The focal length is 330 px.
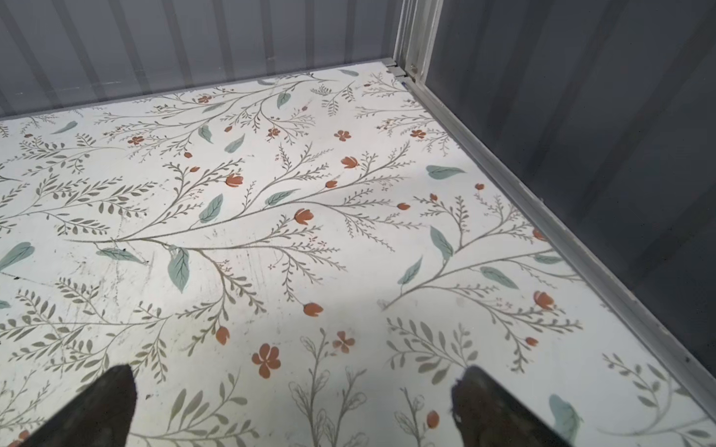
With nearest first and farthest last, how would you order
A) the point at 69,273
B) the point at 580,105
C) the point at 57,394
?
the point at 57,394 < the point at 69,273 < the point at 580,105

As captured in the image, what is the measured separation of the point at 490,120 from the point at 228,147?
286mm

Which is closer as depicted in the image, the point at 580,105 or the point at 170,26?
the point at 580,105

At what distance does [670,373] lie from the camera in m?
0.216

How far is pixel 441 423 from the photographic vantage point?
0.602 ft

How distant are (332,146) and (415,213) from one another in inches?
4.07

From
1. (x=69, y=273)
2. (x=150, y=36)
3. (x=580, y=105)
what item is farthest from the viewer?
(x=150, y=36)

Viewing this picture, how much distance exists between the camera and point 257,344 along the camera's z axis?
0.194 m

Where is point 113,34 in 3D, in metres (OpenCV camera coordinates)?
(-0.286, -0.208, 0.328)

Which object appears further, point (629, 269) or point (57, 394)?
point (629, 269)

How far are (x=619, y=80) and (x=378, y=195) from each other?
18.3 cm

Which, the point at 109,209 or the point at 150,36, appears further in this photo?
the point at 150,36

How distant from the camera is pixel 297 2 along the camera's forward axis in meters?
0.384

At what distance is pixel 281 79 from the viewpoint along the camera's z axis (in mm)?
395

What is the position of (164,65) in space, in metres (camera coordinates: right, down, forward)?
(-0.247, -0.189, 0.372)

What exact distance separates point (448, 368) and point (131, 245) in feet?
0.741

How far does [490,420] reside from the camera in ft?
0.300

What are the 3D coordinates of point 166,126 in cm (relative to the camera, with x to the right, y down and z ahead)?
(-20.4, -9.7, 31.7)

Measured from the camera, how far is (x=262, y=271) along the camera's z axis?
8.83 inches

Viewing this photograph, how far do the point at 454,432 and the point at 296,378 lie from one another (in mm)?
82

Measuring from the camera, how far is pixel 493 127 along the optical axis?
1.281ft

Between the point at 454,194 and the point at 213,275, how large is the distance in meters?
0.198

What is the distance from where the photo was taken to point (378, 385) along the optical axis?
19.0cm
